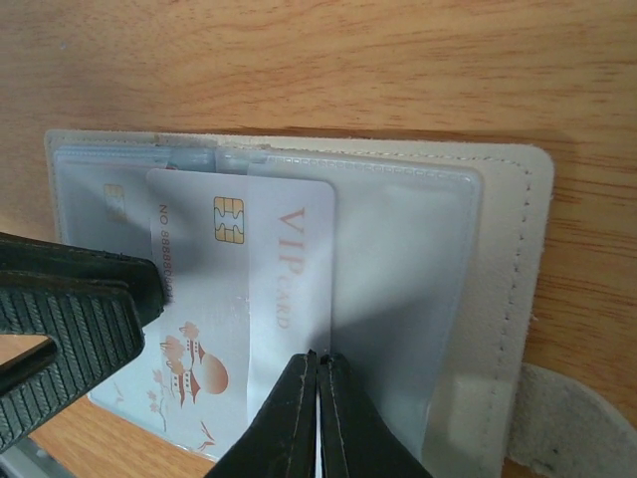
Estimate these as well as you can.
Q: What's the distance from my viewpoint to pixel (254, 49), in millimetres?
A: around 93 millimetres
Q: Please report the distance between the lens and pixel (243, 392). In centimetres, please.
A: around 10.7 centimetres
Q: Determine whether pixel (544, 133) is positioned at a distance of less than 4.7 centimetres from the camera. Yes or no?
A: no
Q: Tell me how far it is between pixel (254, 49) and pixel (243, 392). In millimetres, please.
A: around 89 millimetres
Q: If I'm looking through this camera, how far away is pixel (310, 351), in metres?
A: around 0.093 metres
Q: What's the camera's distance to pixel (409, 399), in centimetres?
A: around 8.3 centimetres
